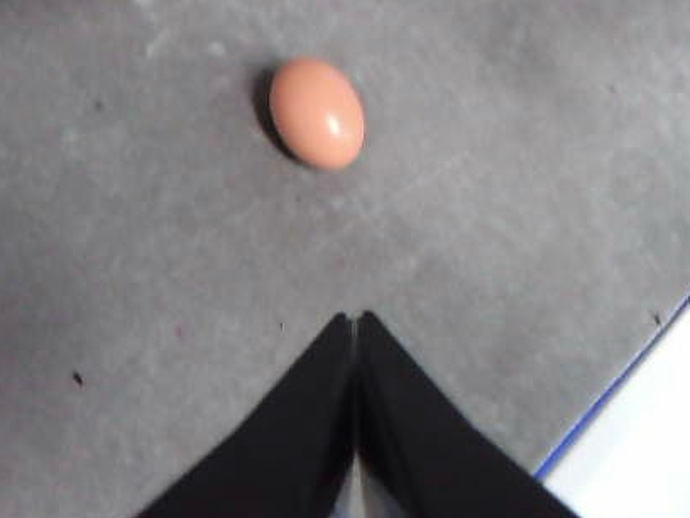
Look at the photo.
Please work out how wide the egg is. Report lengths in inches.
1.8in
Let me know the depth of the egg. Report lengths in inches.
14.5in
